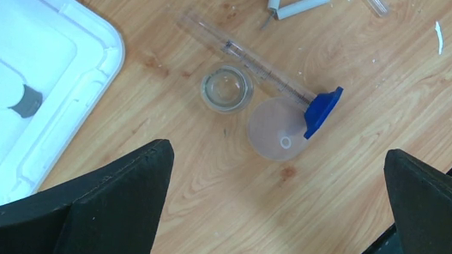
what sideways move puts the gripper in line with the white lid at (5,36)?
Left: 26.5 centimetres.

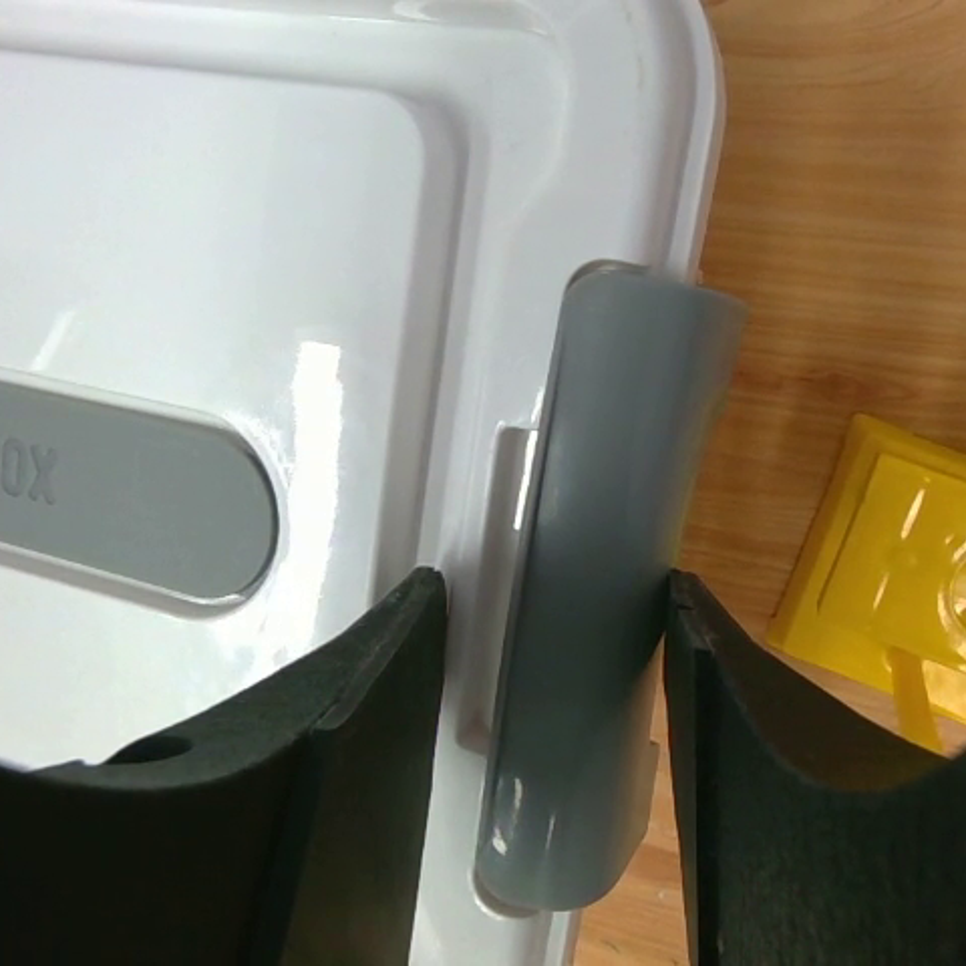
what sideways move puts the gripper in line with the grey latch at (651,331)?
Right: 1.4 centimetres.

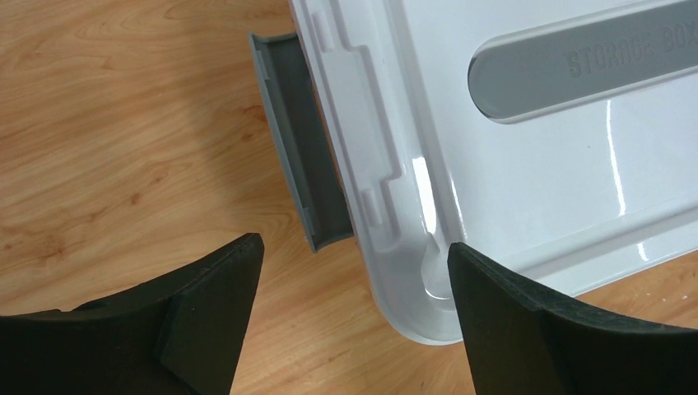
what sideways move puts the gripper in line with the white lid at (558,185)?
Right: 9.2 centimetres.

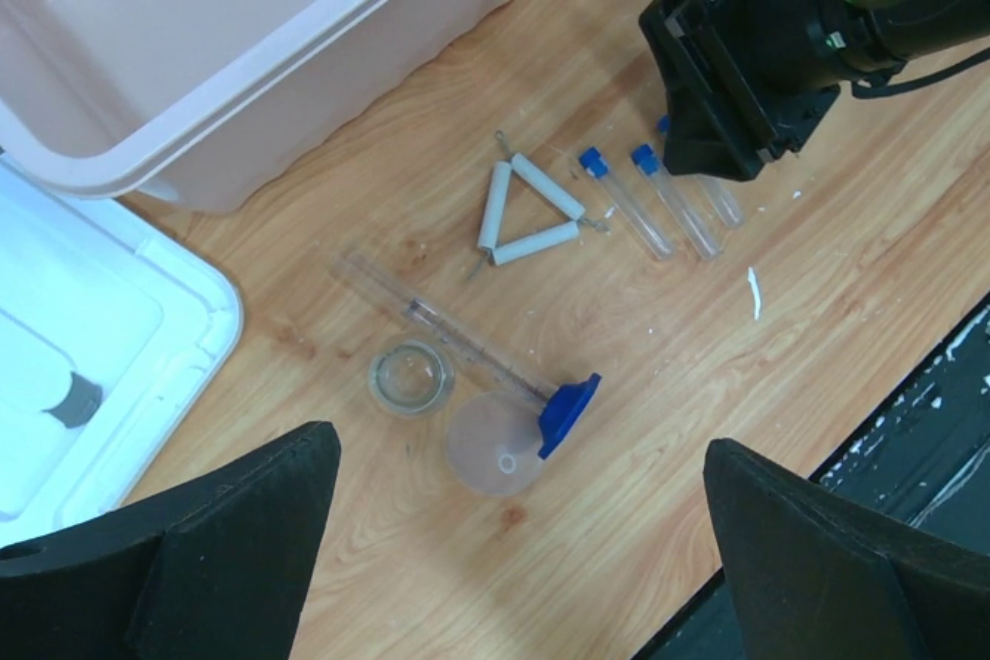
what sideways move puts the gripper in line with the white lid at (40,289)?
Left: 28.1 centimetres.

